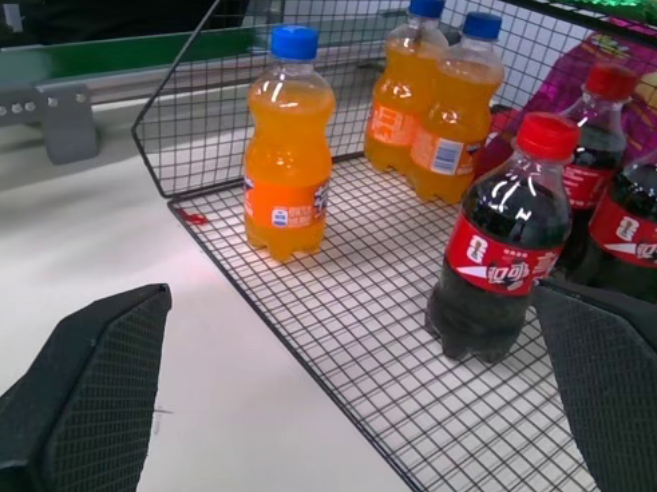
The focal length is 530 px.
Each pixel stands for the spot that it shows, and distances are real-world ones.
Q1. Measure the straight-line distance from the point at [608, 183] to the point at [75, 127]. No need to be exact.
A1. 42 centimeters

Q2. If you stretched a string from the point at [478, 100] straight to the point at [296, 415], how long would it be? No need to be exact.
A2. 30 centimeters

Q3. Find the distance between the point at [63, 114] and the camera. No need to be exact.
A3. 44 centimeters

Q4. Tell me if the point at [478, 100] is farther away than the point at [296, 415].
A4. yes

Q5. How far back from the lens is the point at [613, 197]? No need to be exact.
A5. 36 centimeters

